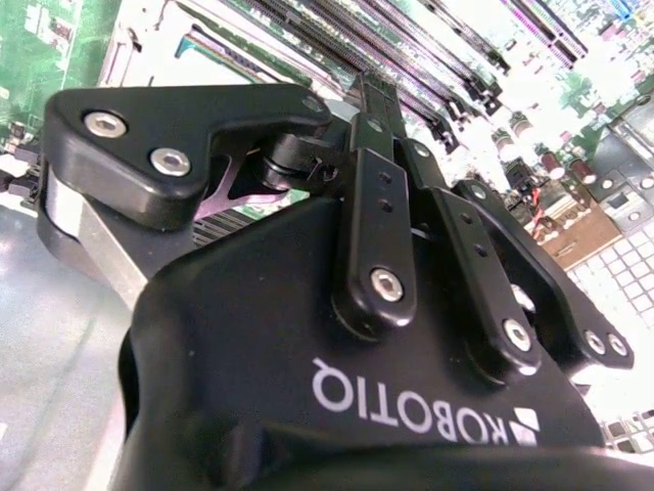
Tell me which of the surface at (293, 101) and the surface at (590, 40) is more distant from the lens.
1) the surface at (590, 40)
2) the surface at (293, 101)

1

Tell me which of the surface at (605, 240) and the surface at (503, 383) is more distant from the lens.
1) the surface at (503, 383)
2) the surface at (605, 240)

2

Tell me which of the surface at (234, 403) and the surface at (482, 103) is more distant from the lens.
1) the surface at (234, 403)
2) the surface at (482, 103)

2

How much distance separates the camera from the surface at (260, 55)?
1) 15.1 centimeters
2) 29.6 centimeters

1

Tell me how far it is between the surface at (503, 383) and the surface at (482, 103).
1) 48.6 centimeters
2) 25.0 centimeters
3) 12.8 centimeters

3

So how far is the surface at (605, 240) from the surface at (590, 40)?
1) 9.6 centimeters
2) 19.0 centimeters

1

